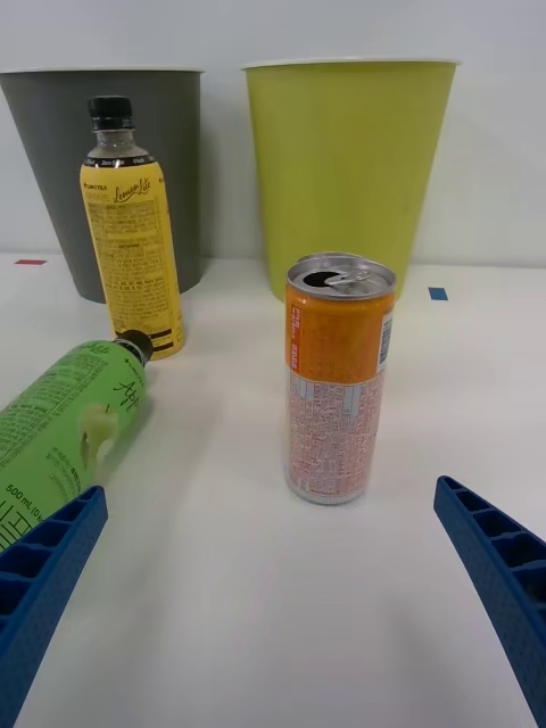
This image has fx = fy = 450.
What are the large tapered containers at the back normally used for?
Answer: Holding waste or other items
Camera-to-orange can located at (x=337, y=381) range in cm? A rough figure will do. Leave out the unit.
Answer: 21
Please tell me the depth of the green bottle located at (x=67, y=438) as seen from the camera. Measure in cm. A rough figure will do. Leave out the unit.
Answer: 24
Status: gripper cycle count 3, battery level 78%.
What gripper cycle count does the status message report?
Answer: 3 cycles
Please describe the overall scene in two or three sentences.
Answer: Two bottles, one yellow and upright and one green and lying on its side, rest on a white surface together with an opened orange beverage can. Behind them stand a dark gray bin and a yellow-green bin against a pale wall. Blue gripper fingers are visible at the lower left and right edges.
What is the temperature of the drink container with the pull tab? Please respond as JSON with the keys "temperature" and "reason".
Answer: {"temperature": null, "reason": "The temperature cannot be determined from a photo."}
